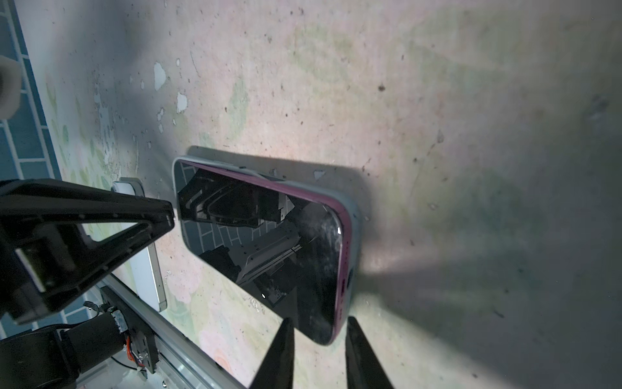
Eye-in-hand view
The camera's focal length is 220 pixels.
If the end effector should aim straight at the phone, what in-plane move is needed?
Left: 17 millimeters and up: 26 millimeters.
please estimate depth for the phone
Roughly 112 millimeters.
